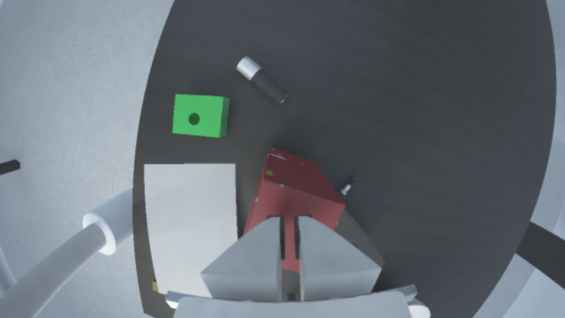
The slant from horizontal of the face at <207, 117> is 0 degrees.
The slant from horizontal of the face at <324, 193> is 90 degrees.
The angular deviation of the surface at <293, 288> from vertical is 89 degrees.
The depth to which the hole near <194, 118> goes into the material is 14 mm.
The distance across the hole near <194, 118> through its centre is 15 mm.
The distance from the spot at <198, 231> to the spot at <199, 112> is 162 mm.
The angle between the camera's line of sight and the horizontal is 79 degrees.
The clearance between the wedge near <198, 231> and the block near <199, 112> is 38 mm.
